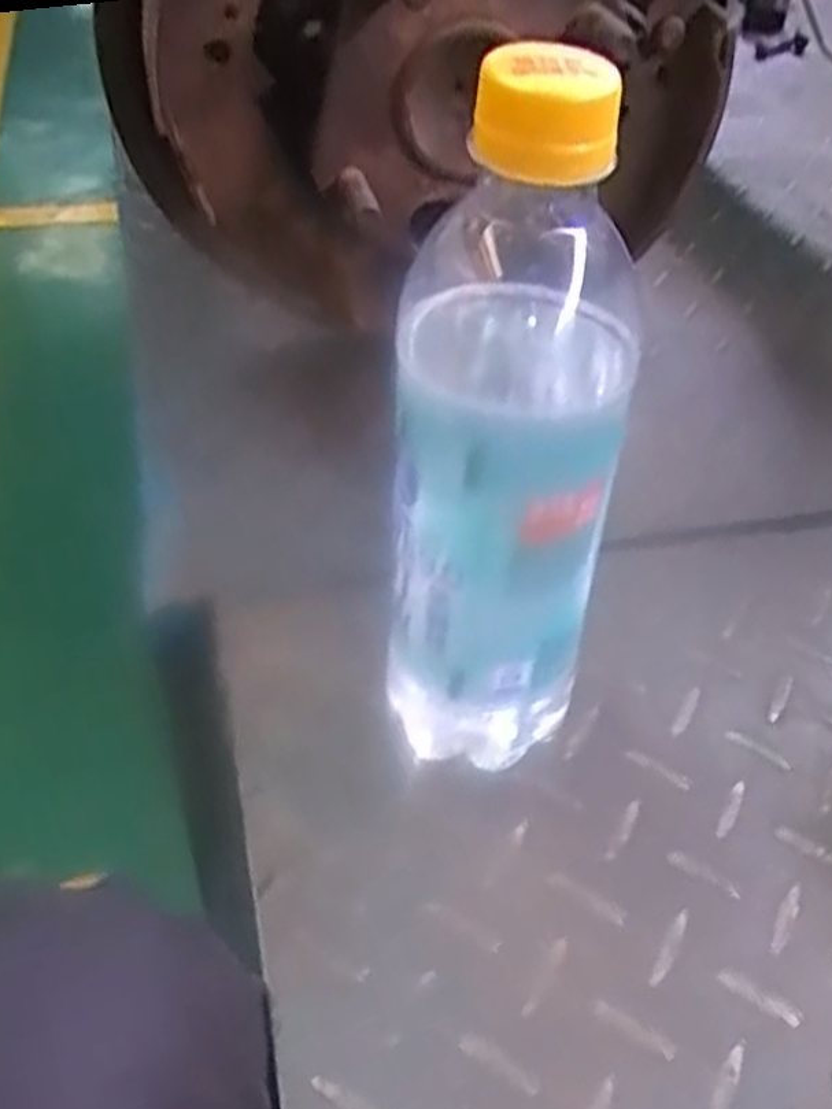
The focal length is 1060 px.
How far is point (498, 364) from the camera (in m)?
0.26
